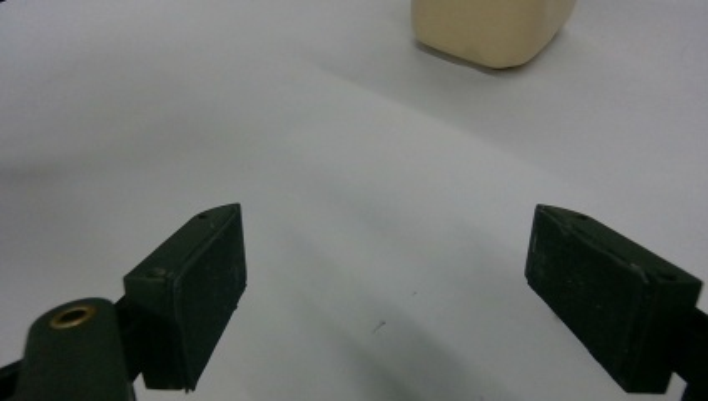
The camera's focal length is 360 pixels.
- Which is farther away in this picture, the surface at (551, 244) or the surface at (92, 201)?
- the surface at (92, 201)
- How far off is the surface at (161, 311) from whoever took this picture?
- approx. 6.4 centimetres
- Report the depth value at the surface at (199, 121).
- approx. 22.9 centimetres
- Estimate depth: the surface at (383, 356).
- approx. 13.3 centimetres
